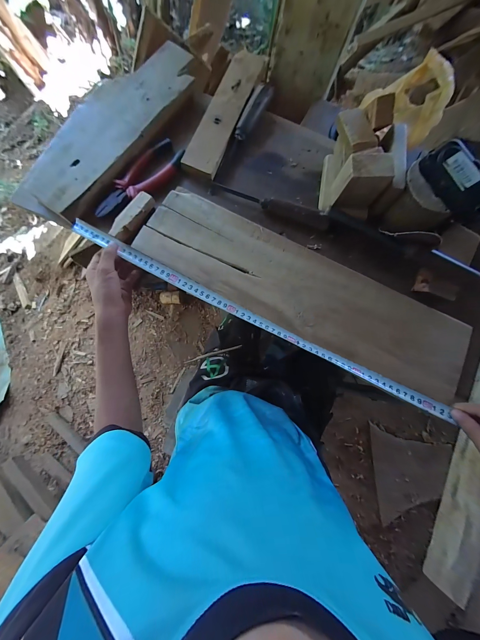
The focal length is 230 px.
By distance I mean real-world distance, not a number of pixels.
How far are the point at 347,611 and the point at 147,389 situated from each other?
3.470ft

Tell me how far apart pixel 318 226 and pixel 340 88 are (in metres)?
2.082

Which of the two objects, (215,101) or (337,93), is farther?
(337,93)

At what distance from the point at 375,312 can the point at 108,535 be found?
400 millimetres

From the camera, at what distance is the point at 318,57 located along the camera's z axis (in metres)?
0.525

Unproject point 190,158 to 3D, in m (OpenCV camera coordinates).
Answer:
(-0.085, -0.276, 0.396)

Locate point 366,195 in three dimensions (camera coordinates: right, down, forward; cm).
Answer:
(20.6, -20.3, 37.9)

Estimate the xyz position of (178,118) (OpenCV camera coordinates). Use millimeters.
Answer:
(-114, -372, 429)

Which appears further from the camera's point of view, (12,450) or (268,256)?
(12,450)

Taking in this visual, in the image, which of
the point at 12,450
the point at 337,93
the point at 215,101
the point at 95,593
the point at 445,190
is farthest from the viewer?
the point at 337,93

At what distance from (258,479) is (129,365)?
233 millimetres

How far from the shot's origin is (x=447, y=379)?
35.8cm

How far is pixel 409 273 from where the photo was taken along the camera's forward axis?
40.4 centimetres

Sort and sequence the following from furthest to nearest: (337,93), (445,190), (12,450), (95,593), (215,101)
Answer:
(337,93)
(12,450)
(215,101)
(445,190)
(95,593)

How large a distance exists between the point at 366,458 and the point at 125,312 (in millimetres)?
1208

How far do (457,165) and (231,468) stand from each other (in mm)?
494

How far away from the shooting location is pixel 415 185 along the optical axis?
360mm

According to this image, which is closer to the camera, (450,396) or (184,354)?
(450,396)

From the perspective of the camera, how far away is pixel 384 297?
1.210 ft

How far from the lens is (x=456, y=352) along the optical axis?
358mm

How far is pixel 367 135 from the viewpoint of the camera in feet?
1.242

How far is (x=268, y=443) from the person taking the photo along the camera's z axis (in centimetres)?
28.9

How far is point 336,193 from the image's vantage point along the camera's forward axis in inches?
15.21
